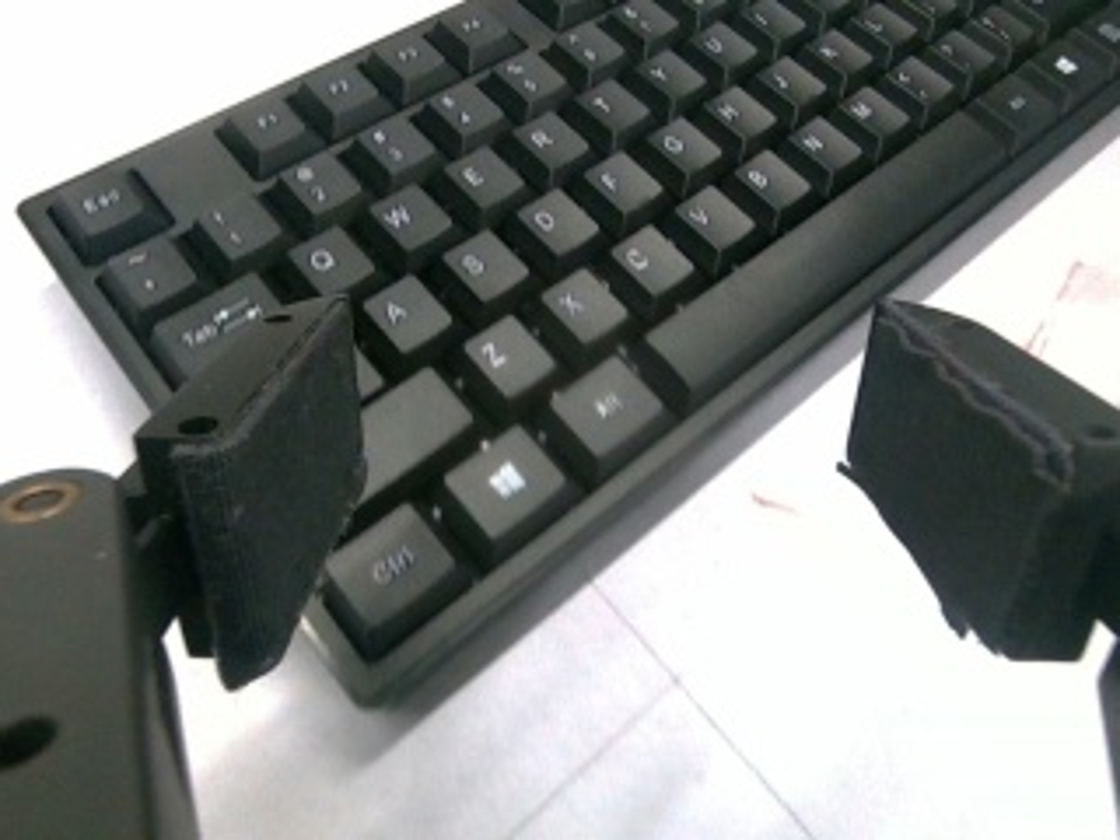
The Euclidean distance from the space bar @ (761,306) to the black keyboard @ (610,194) measures 4.0 cm.
The real-world width of the space bar is close to 1.7 cm.
